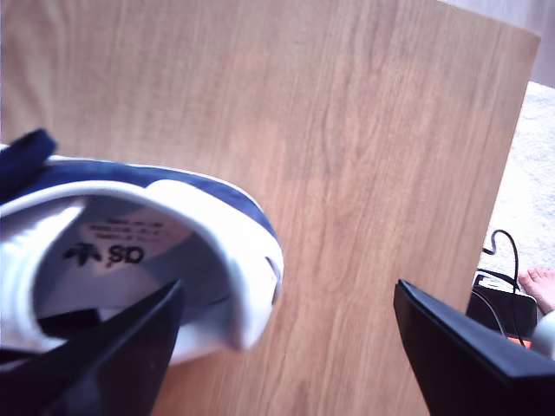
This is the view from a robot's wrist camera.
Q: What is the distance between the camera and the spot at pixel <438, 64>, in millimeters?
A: Looks like 233 mm.
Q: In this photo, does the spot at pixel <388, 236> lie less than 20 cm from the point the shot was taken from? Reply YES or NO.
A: NO.
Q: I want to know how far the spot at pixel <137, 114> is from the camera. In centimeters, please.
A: That's 21.6 cm.
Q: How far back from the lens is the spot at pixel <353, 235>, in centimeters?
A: 23.7 cm from the camera.
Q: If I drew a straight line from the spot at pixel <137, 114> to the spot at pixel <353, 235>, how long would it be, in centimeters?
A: Just about 14.0 cm.
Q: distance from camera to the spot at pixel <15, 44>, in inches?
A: About 8.1 in.
